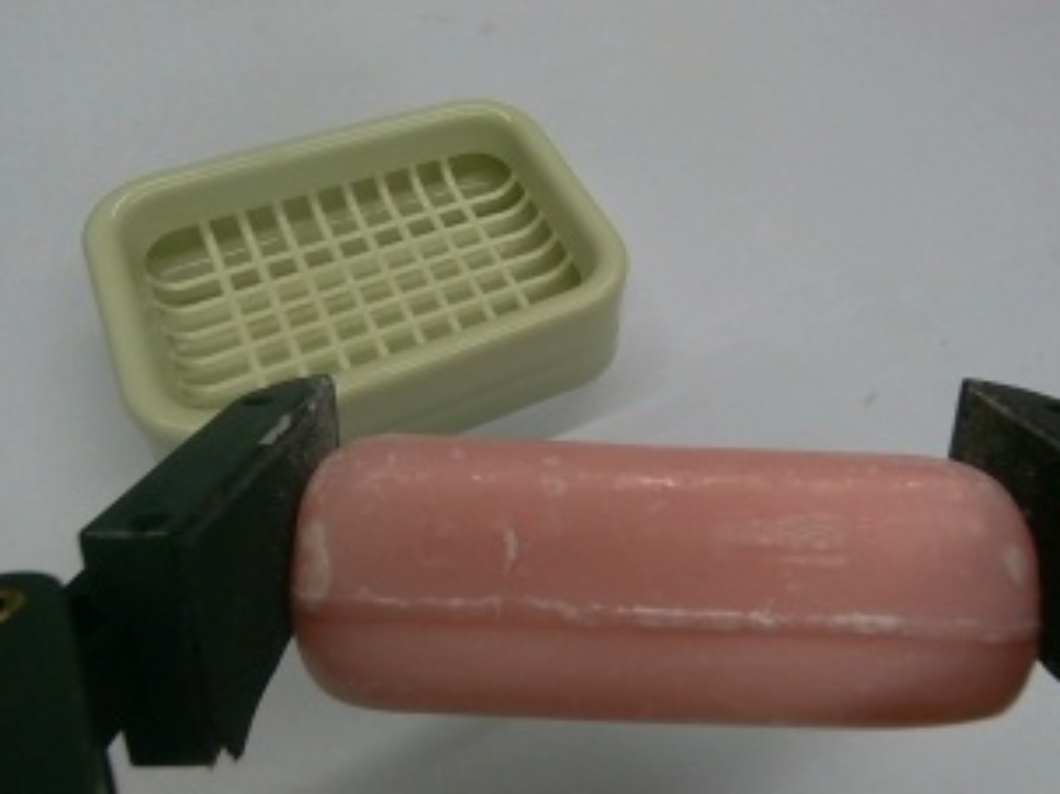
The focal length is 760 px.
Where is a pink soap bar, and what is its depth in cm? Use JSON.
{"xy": [554, 578], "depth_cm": 6.8}
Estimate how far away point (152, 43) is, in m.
0.273
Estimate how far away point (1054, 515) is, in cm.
7.5
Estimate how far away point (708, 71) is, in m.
0.297
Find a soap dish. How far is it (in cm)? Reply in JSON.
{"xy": [390, 257], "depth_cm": 20.8}
